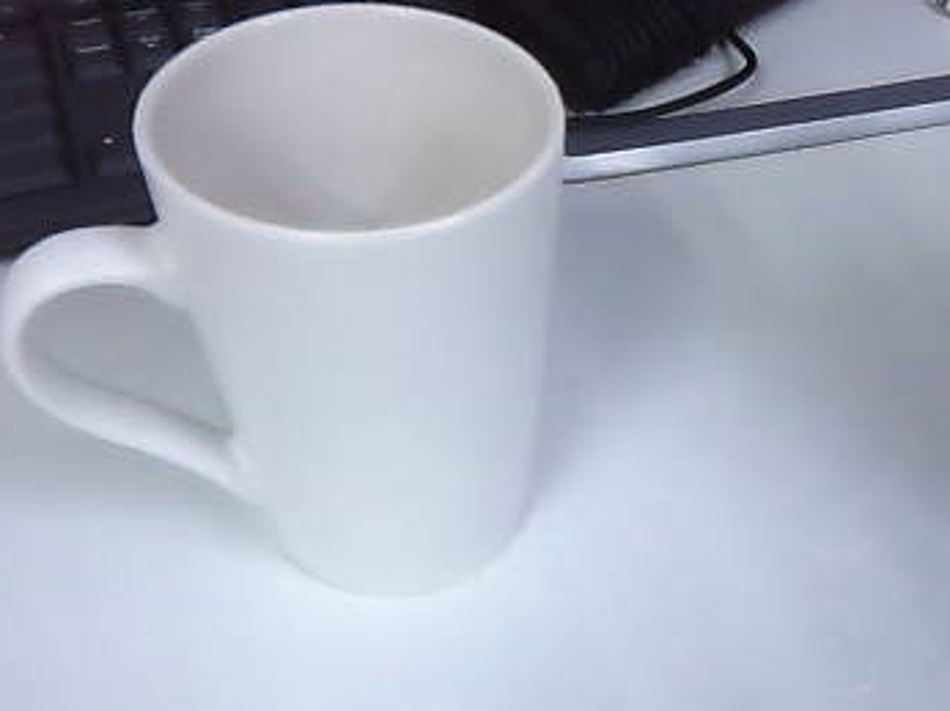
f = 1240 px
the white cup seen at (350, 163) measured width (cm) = 10.0
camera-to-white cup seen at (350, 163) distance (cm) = 30.1
